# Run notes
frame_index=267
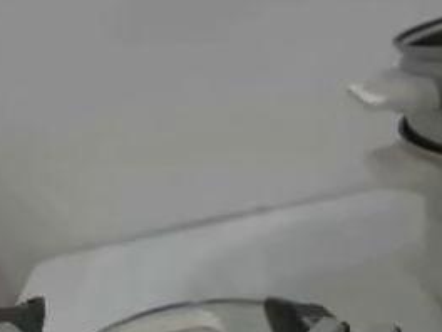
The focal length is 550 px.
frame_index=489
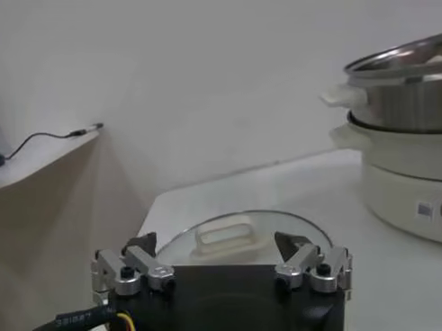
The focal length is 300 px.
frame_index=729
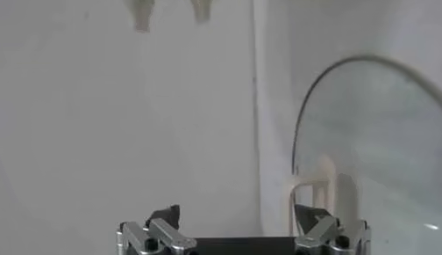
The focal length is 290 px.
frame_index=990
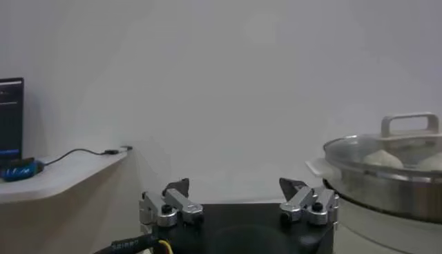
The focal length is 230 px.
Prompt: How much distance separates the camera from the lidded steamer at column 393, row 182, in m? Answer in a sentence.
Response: It's 0.319 m away.

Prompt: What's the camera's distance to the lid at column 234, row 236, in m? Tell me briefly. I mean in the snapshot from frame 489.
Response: Depth: 0.434 m.

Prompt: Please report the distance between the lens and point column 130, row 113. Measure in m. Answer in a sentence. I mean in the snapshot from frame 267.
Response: The camera is 0.720 m from point column 130, row 113.

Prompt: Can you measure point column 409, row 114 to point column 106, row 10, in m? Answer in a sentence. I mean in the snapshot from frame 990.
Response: They're about 0.983 m apart.

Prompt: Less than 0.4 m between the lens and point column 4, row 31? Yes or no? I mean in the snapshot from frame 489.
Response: no

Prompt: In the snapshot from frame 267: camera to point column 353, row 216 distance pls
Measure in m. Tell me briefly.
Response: 0.694 m or so.

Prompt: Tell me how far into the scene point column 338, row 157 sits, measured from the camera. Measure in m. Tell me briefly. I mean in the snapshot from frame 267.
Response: Looks like 0.764 m.

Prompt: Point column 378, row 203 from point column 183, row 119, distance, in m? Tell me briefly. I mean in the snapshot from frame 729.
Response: ~0.428 m

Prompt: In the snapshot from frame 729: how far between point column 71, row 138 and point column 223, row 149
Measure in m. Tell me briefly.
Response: About 0.310 m.

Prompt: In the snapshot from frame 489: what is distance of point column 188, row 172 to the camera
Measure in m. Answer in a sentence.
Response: The depth is 0.777 m.

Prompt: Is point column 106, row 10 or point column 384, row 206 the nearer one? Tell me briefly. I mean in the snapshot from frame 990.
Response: Point column 384, row 206, I think.

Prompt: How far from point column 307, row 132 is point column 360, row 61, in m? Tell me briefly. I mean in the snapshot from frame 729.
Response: roughly 0.130 m

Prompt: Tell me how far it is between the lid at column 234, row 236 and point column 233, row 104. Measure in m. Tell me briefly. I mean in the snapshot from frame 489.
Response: Roughly 0.382 m in a straight line.

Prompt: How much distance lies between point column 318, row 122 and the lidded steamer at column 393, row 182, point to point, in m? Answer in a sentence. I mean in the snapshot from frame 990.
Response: I get 0.433 m.

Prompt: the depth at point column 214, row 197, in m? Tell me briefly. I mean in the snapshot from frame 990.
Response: About 0.752 m from the camera.

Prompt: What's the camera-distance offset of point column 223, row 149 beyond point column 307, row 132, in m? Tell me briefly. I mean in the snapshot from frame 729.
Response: Just about 0.256 m.

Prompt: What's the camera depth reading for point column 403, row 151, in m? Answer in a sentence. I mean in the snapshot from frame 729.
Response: The camera is 0.200 m from point column 403, row 151.

